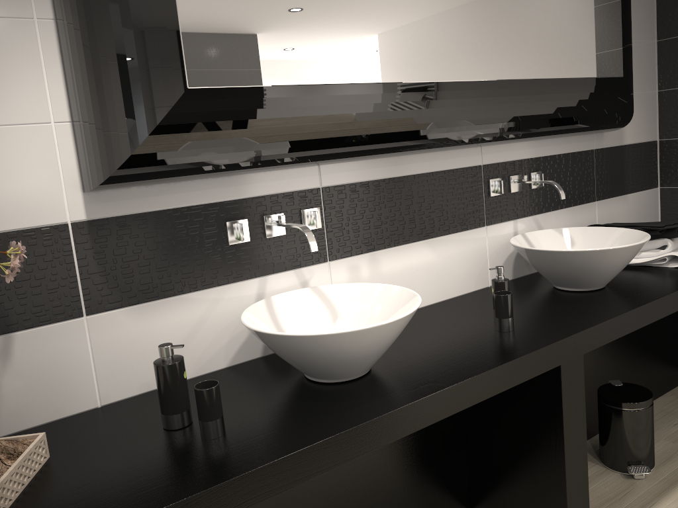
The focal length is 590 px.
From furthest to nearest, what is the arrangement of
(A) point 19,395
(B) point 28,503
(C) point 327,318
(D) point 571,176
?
(D) point 571,176 → (C) point 327,318 → (A) point 19,395 → (B) point 28,503

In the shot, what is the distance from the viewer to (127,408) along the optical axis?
1.72 m

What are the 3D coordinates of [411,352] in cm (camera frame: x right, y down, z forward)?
(24, 39, 195)

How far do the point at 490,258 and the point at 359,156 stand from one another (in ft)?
3.10

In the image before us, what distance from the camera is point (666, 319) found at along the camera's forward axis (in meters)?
3.25

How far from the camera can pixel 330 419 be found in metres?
1.53

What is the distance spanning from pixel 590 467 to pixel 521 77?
1.76 m

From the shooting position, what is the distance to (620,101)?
2769mm

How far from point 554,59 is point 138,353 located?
1.97 metres

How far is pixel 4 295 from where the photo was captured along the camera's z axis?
1595 mm

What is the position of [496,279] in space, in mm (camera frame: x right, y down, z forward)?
(578, 164, 2148)

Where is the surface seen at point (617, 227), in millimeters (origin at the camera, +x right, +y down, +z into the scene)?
(1348, -36, 2841)

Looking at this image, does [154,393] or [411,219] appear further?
[411,219]

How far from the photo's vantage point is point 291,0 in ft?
5.70

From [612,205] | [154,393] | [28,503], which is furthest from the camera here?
[612,205]

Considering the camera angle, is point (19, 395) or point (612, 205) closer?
point (19, 395)

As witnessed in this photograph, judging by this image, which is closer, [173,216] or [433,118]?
[173,216]

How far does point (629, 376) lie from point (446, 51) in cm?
205

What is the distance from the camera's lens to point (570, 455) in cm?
201

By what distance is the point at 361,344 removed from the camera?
1.61m

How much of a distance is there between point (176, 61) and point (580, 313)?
1.64m

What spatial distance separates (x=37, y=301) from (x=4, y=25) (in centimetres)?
75

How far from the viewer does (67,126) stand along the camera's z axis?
5.44ft
